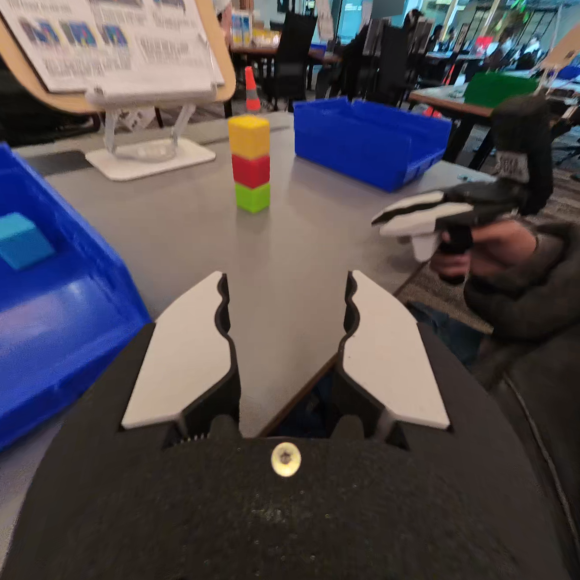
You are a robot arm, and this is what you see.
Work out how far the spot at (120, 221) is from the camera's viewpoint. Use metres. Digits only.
0.36

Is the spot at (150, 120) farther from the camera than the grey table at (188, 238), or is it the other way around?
spot at (150, 120)

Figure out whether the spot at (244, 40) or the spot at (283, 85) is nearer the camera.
spot at (244, 40)

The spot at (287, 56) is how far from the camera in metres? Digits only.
2.49

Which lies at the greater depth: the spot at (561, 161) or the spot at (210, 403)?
spot at (561, 161)

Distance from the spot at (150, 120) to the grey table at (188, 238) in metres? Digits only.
2.45

